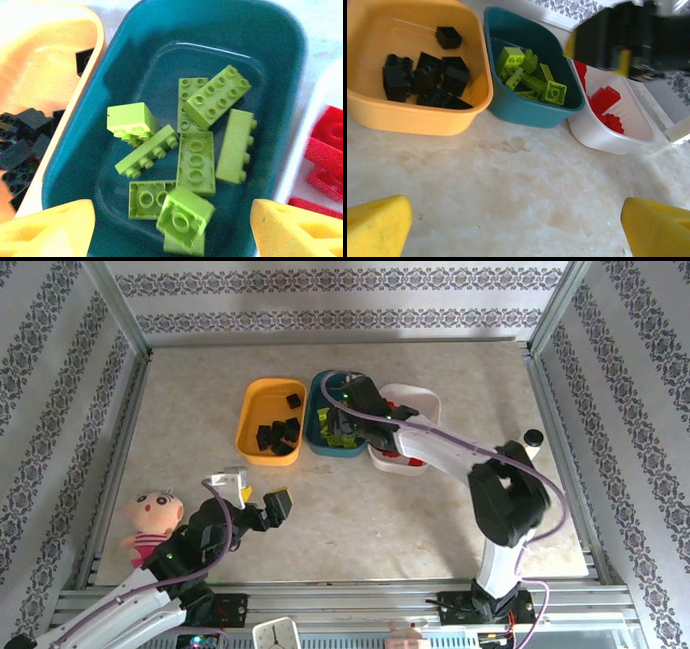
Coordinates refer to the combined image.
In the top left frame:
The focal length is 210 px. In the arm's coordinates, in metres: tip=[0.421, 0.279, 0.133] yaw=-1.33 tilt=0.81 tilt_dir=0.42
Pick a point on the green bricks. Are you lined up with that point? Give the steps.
Green bricks: pixel (196, 161)
Going straight down, the gripper lands at: (187, 208)
Gap right in the image: about 0.005 m
Gap up in the image: about 0.040 m
Image right, in the arm's axes = (cos(yaw), sin(yaw)) = (cos(-1.33), sin(-1.33)) = (0.238, -0.971)
Image up, in the arm's axes = (-sin(yaw), cos(yaw)) = (0.971, 0.238)
Move = gap right * image right + gap up * image up = 0.005 * (0.238, -0.971) + 0.040 * (0.971, 0.238) = (0.040, 0.005) m
Goal = tip + move = (0.421, 0.279) + (0.040, 0.005) = (0.461, 0.284) m
Length of the move = sqrt(0.040^2 + 0.005^2) = 0.040 m
Lined up (within 0.02 m)? 0.040 >= 0.02, so no
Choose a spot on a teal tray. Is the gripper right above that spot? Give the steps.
Teal tray: pixel (79, 161)
Going straight down, the gripper lands at: (187, 208)
Gap right in the image: about -0.099 m
Gap up in the image: about 0.040 m
Image right, in the arm's axes = (cos(yaw), sin(yaw)) = (cos(-1.33), sin(-1.33)) = (0.238, -0.971)
Image up, in the arm's axes = (-sin(yaw), cos(yaw)) = (0.971, 0.238)
Move = gap right * image right + gap up * image up = -0.099 * (0.238, -0.971) + 0.040 * (0.971, 0.238) = (0.015, 0.106) m
Goal = tip + move = (0.421, 0.279) + (0.015, 0.106) = (0.436, 0.385) m
Length of the move = sqrt(0.015^2 + 0.106^2) = 0.107 m
Lined up (within 0.02 m)? 0.107 >= 0.02, so no
